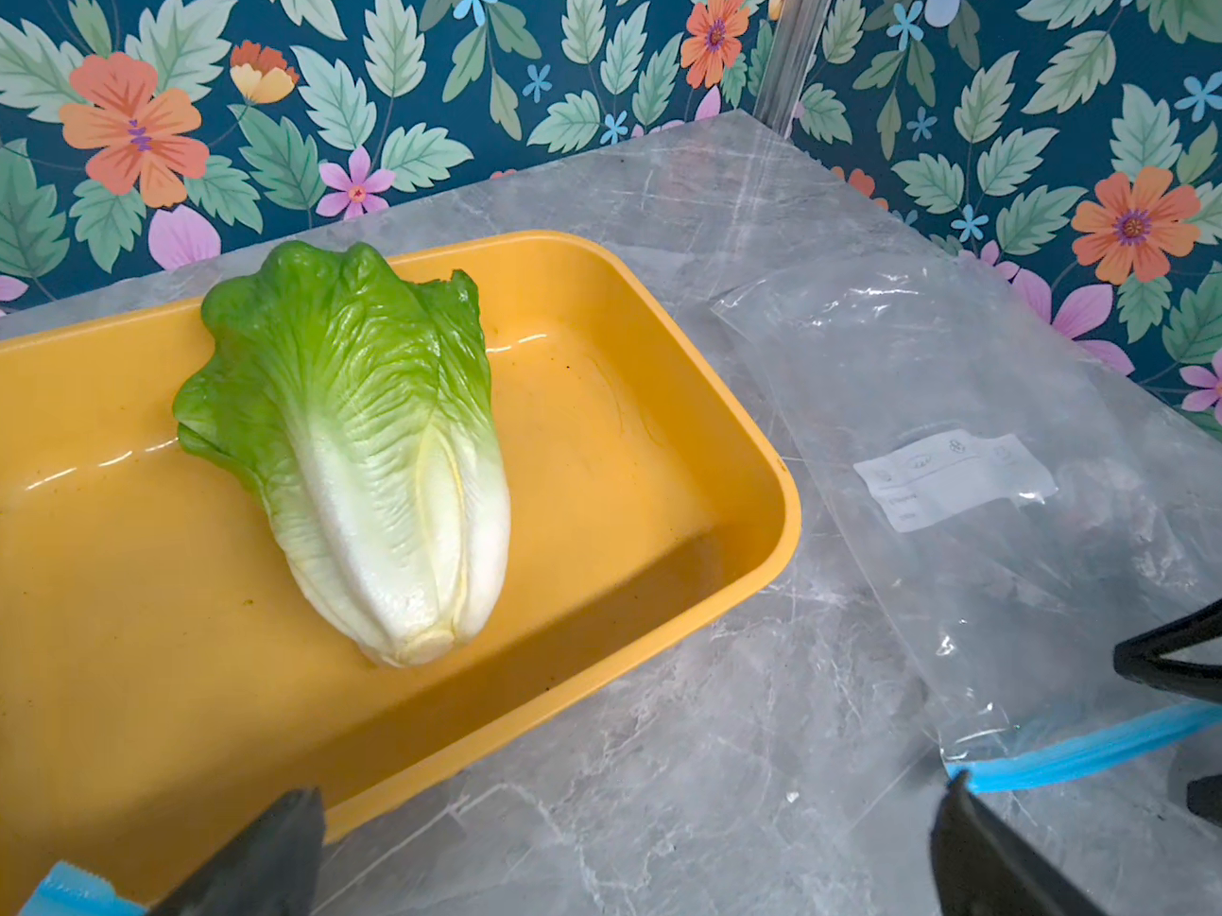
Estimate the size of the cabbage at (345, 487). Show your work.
Real size ≈ 17.3 cm
Opposite edges: (309, 246), (371, 655)
Size in pixels = √((371 − 309)² + (655 − 246)²) = 414 px
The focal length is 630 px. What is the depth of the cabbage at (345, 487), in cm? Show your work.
Distance = focal length × real size ÷ size in pixels = 630 × 17.3 ÷ 414 = 26.3 cm
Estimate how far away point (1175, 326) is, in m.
0.522
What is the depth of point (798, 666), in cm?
32.3
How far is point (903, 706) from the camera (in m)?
0.319
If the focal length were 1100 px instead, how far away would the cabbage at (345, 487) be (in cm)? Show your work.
Distance = focal length × real size ÷ size in pixels = 1100 × 17.3 ÷ 414 = 46.0 cm
